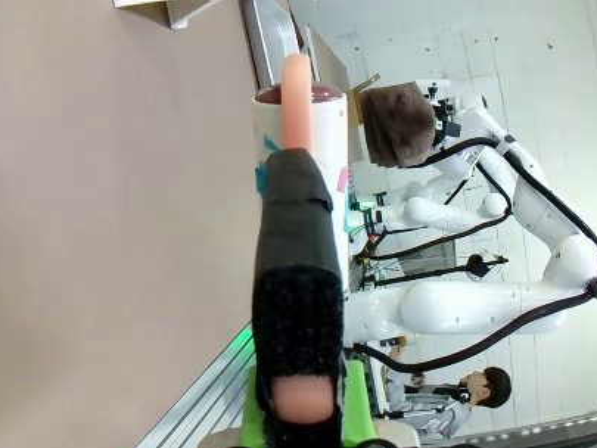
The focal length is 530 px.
The z-distance from the camera to the spot at (103, 360) is 35.3 cm.
Given the spot at (422, 327) and the spot at (108, 431), the farther one from the lens is the spot at (422, 327).
Taking depth into account, the spot at (64, 40) and the table @ (5, 207) are 15.0 cm apart.
The distance between the lens and the table @ (5, 207) is 28.3 cm.
The spot at (189, 296) is at a depth of 50.5 cm.
